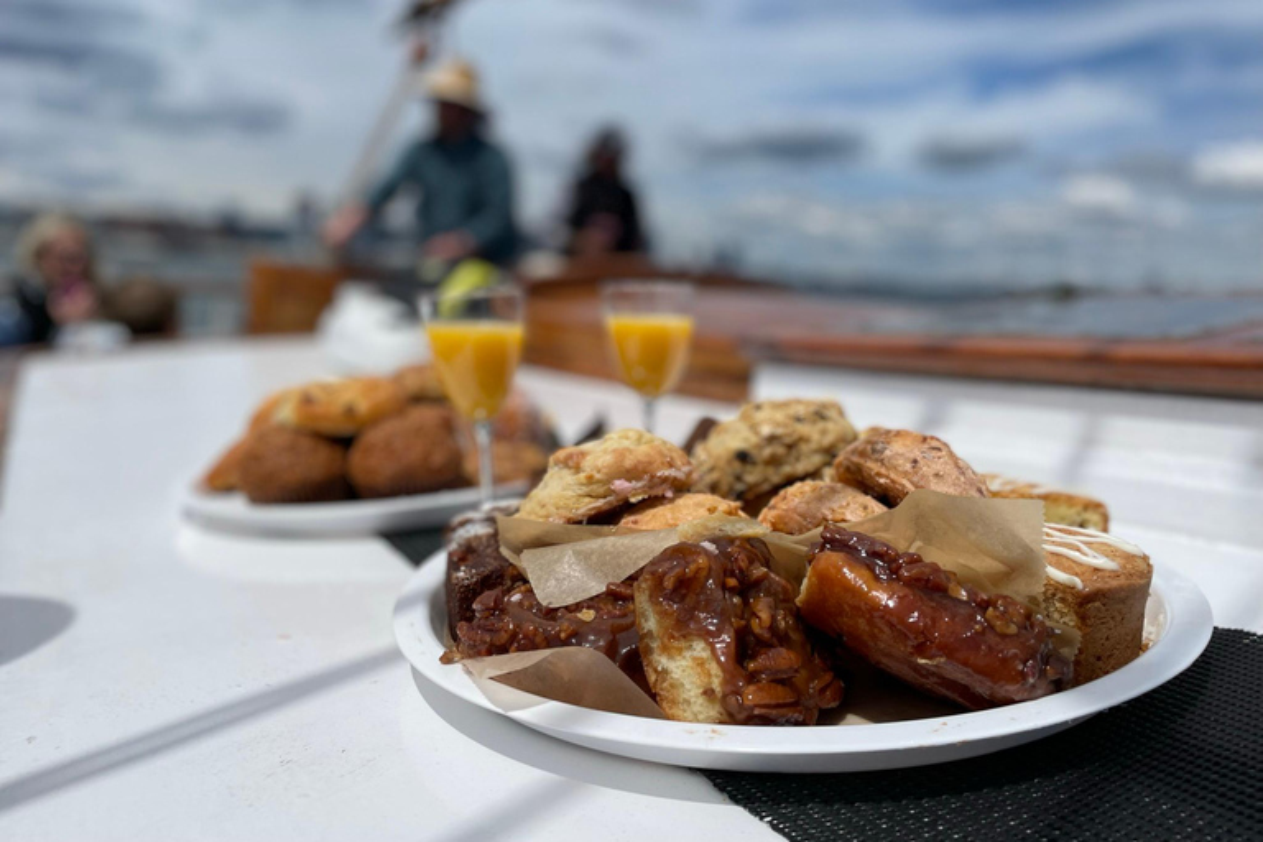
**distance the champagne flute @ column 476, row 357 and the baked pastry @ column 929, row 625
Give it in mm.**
About 403mm, straight-line.

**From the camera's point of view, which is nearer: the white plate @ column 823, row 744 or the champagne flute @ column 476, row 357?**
The white plate is nearer the lens.

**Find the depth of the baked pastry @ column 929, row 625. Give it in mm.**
I'd estimate 347mm.

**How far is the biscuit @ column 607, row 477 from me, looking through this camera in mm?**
Approximately 453mm.

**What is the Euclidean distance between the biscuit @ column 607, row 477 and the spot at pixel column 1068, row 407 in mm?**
470mm

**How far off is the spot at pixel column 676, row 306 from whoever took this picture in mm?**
Somewhere near 771mm.

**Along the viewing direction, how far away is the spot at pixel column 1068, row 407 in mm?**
767mm, roughly.

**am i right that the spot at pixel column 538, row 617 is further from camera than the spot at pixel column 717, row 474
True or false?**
false

